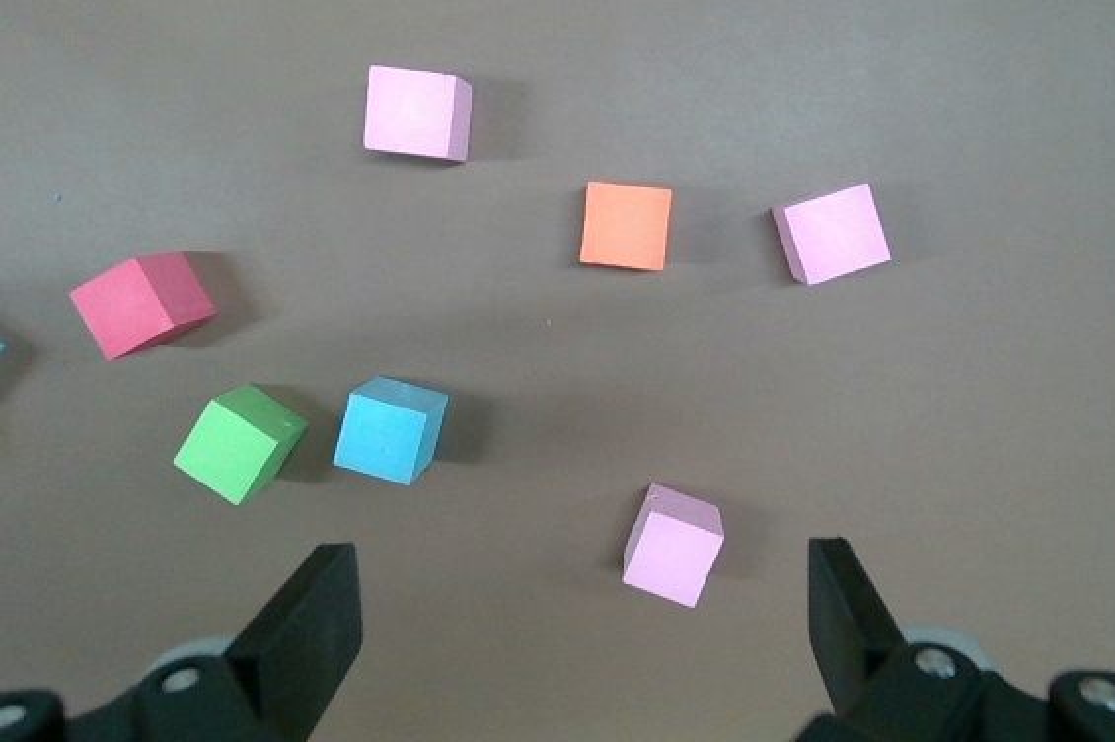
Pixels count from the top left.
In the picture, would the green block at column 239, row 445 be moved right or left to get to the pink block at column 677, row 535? Right.
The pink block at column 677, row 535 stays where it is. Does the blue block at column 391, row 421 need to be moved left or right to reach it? Right.
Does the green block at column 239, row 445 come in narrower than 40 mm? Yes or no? No.
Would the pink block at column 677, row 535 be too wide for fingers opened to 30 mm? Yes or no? Yes.
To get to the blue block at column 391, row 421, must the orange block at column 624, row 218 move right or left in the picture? Left.
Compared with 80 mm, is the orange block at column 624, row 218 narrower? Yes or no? Yes.
